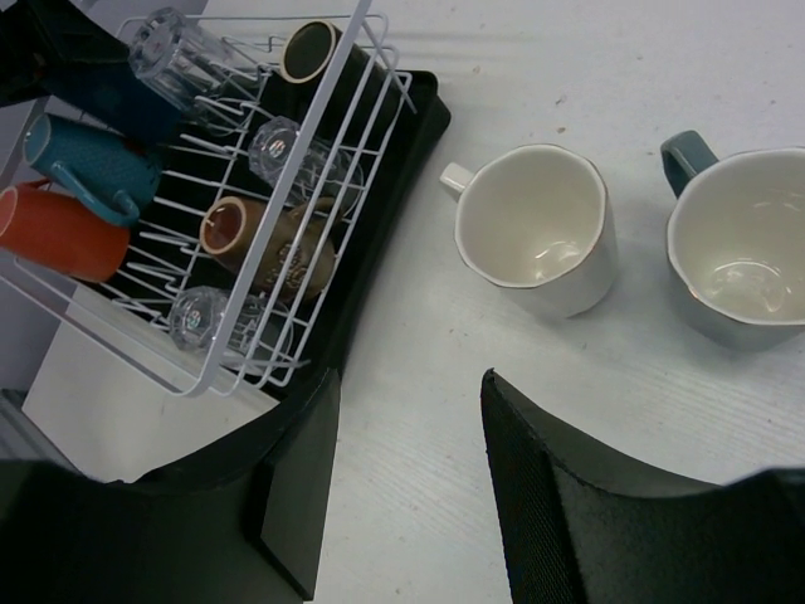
Would you say the cream mug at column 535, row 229 is closer to the viewer than the dish rack at column 166, row 261, or farther from the viewer?
closer
which way does the cream mug need to move to get to the dish rack at column 166, row 261? left or right?
left
